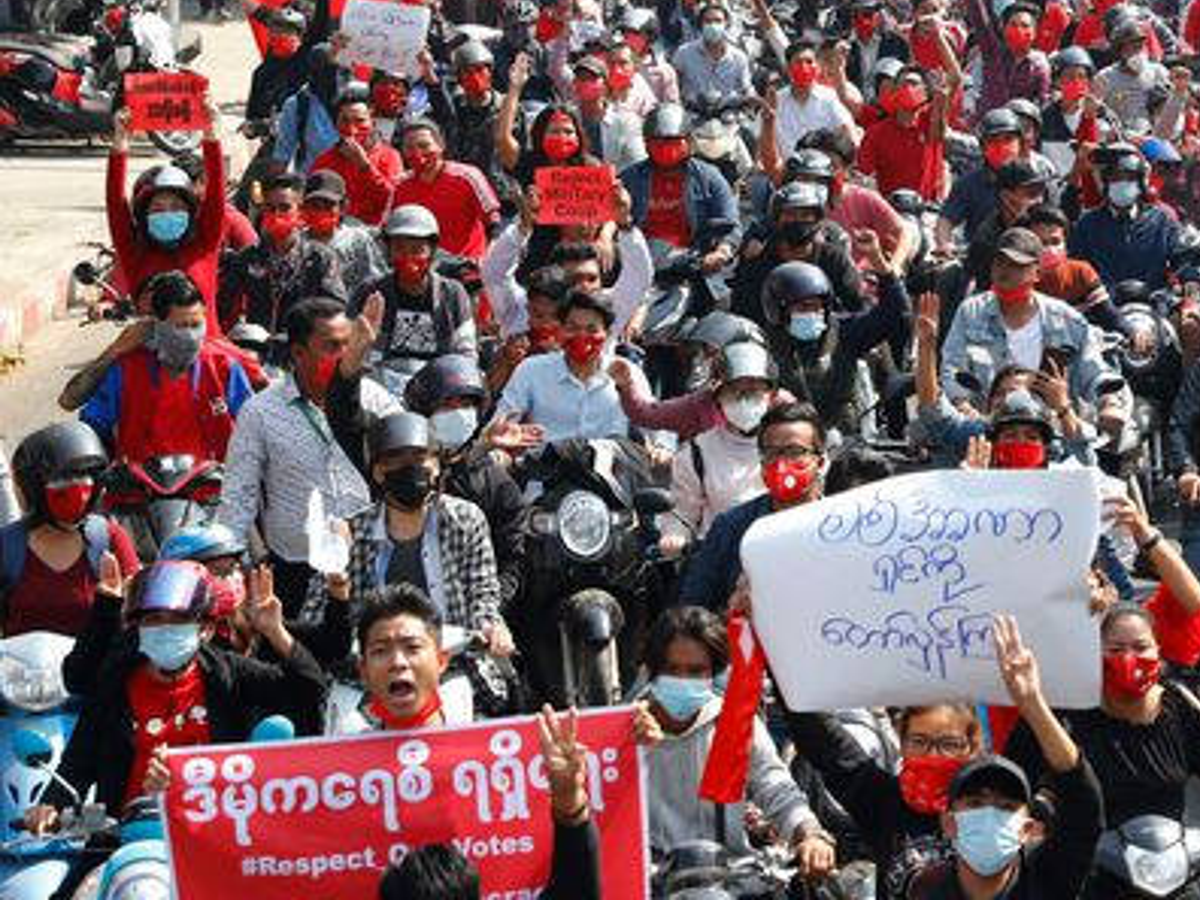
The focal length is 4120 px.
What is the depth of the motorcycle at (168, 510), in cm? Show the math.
Endpoints: (104, 488), (221, 488)
Actual size ≈ 32.7 cm
Size in pixels = 221 - 104 = 117 px
Distance from the camera = focal length * actual size / size in pixels = 4120 * 32.7 / 117 = 1151.5 cm
